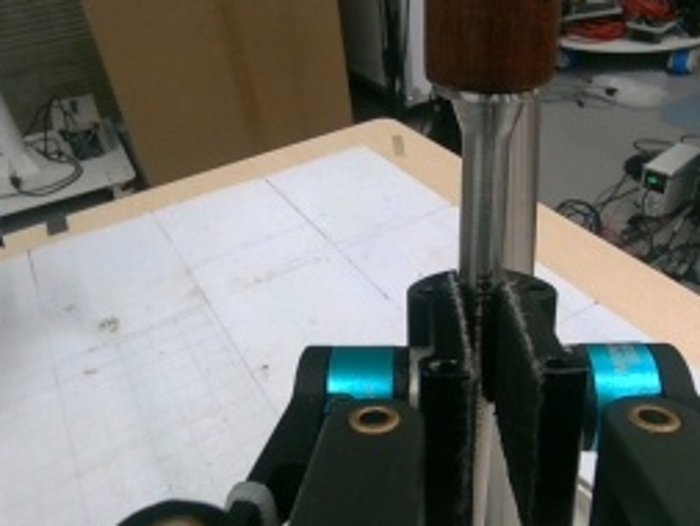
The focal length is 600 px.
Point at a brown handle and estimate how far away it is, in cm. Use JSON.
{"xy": [493, 6], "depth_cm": 8.6}
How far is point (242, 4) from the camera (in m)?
1.84
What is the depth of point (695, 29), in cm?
269.6
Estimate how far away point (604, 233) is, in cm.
173.5
